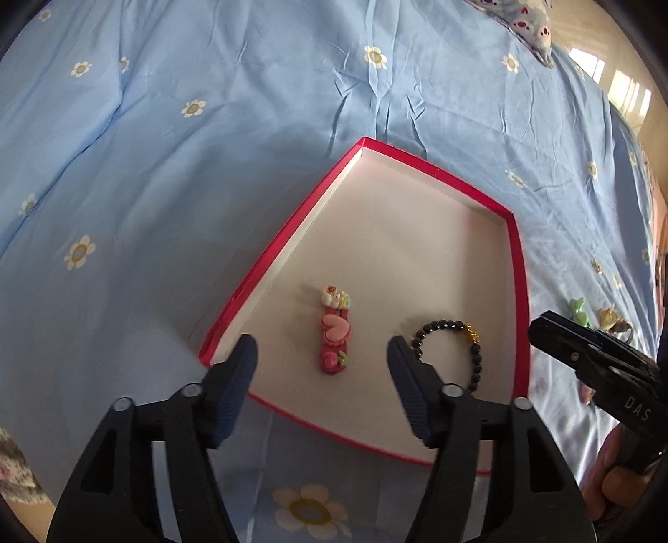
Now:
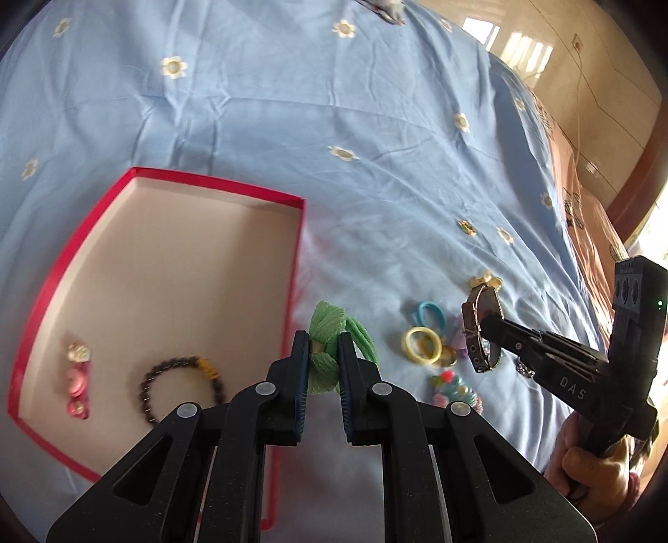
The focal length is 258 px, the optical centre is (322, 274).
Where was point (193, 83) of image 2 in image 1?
[393, 78]
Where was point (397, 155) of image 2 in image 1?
[550, 190]
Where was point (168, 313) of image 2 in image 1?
[430, 279]
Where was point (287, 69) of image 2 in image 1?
[470, 90]
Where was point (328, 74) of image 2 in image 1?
[500, 103]
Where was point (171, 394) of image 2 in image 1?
[439, 352]
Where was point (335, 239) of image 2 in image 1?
[527, 252]
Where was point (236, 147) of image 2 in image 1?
[439, 149]
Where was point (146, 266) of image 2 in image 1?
[399, 231]
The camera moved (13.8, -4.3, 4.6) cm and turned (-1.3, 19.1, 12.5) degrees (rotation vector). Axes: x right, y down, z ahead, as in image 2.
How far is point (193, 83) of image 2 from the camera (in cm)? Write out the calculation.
Same point in image 1: (393, 78)
Lens distortion: too large to triangulate
Depth by eye ≈ 28.8 cm
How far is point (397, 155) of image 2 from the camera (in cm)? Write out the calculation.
Same point in image 1: (550, 190)
Lens distortion: too large to triangulate
Depth by eye ≈ 40.9 cm
